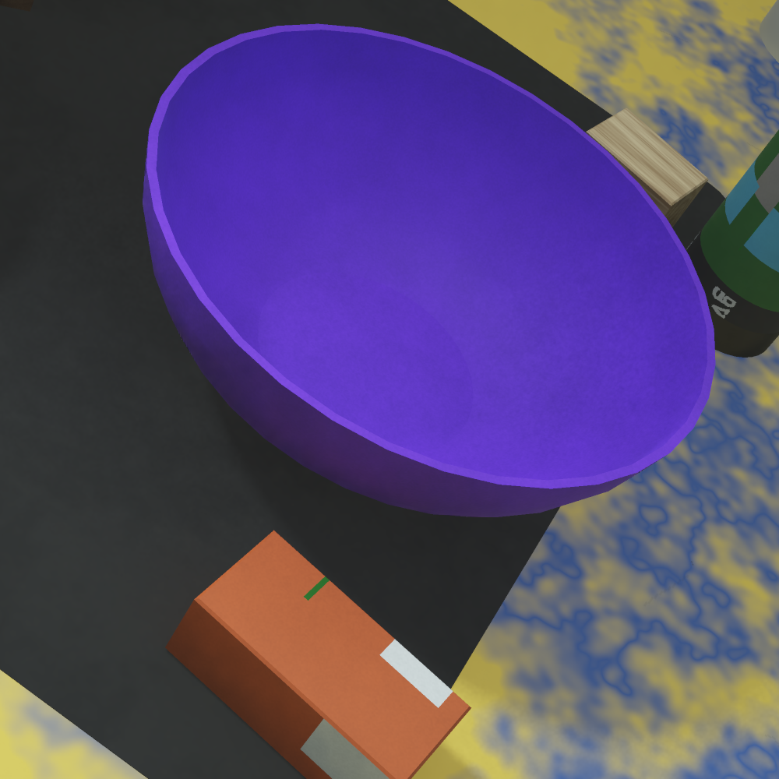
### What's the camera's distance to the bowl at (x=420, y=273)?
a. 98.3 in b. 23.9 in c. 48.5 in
b. 23.9 in

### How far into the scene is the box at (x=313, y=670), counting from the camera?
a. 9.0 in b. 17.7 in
b. 17.7 in

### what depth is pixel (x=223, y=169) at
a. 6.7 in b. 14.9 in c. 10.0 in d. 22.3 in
d. 22.3 in

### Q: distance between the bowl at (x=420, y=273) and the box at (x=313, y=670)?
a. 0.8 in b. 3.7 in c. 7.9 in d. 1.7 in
c. 7.9 in

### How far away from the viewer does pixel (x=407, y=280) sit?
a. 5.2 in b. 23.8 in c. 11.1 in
b. 23.8 in

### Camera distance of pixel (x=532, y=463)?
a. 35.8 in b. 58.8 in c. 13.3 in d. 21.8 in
d. 21.8 in

